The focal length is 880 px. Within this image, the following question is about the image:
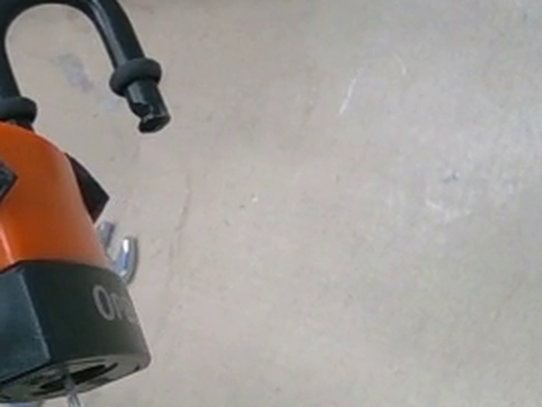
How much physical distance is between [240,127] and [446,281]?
11.8cm

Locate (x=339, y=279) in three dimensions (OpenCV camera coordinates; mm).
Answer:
(26, 31, 355)

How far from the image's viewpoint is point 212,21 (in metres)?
0.408

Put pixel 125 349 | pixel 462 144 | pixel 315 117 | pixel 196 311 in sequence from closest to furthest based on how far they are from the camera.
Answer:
1. pixel 125 349
2. pixel 462 144
3. pixel 315 117
4. pixel 196 311

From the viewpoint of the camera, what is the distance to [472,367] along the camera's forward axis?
1.039 feet

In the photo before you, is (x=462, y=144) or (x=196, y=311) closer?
(x=462, y=144)

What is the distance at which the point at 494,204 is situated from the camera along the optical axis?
31.7 cm

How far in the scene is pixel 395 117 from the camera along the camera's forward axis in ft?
1.127

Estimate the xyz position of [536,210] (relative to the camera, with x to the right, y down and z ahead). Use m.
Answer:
(0.086, 0.003, 0.308)

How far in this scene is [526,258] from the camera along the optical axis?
30.8cm

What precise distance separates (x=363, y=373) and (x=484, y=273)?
62 millimetres

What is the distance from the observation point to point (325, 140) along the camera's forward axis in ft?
1.193

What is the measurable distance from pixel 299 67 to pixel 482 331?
132mm

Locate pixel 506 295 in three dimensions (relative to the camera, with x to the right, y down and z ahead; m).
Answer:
(0.079, 0.032, 0.312)

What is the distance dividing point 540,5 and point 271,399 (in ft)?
0.594

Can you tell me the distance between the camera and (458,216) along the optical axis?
1.065 feet

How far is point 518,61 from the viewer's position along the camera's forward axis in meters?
0.316

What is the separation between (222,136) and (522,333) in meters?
0.159

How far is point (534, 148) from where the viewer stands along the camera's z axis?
0.310 m

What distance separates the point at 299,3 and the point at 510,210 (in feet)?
0.416

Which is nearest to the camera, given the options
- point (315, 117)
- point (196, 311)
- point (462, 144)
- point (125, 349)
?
point (125, 349)
